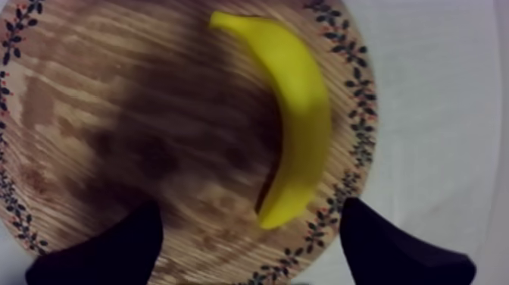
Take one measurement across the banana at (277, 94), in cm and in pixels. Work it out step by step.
Real size: about 12.5 cm
Edge pixels: (258, 17), (305, 207)
Size in the image = sqrt((305 - 258)^2 + (207 - 17)^2) = 196 px
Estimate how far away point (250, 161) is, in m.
0.205
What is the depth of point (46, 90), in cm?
15.3
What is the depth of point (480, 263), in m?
0.368
